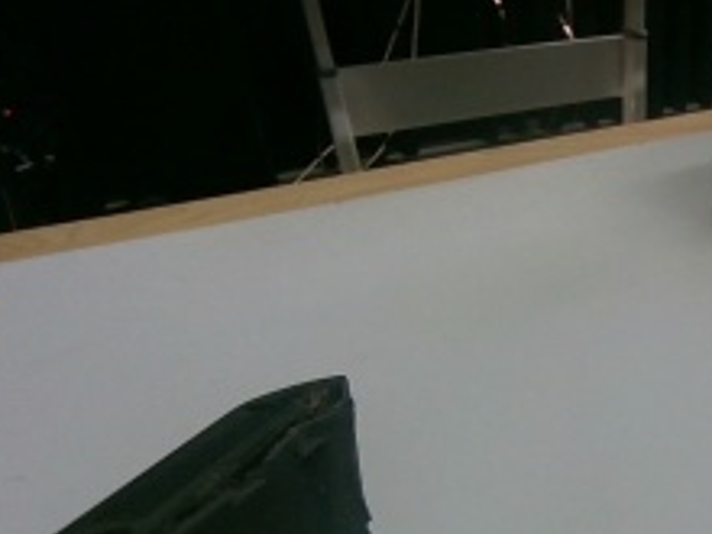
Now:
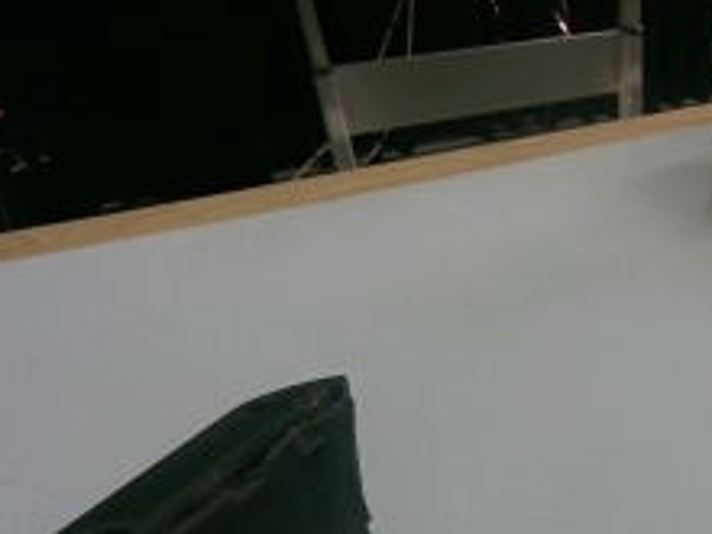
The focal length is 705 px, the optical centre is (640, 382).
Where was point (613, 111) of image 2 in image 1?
[617, 115]
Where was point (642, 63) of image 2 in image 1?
[646, 67]
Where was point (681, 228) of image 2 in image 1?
[687, 232]
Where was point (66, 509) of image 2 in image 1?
[77, 507]
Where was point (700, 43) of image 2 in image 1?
[705, 49]
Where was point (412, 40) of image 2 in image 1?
[417, 43]
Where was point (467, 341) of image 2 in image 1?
[475, 343]
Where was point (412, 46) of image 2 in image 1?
[417, 49]
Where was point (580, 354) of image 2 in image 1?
[587, 357]
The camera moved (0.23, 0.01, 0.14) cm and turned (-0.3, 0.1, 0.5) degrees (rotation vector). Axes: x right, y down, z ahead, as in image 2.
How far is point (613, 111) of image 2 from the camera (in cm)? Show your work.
In image 1: (617, 115)
Lens distortion: small
Corrected for the turn = (617, 115) rotated by (0.3, -0.1, -0.5) degrees = (613, 111)
Parallax in x = 613 − 613 = 0 px, too small to triangulate
Depth ≈ 196.3 cm
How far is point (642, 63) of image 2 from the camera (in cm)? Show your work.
In image 1: (646, 67)
Lens distortion: small
Corrected for the turn = (646, 67) rotated by (0.3, -0.1, -0.5) degrees = (642, 63)
Parallax in x = 642 − 642 = 0 px, too small to triangulate
Depth ≈ 187.2 cm
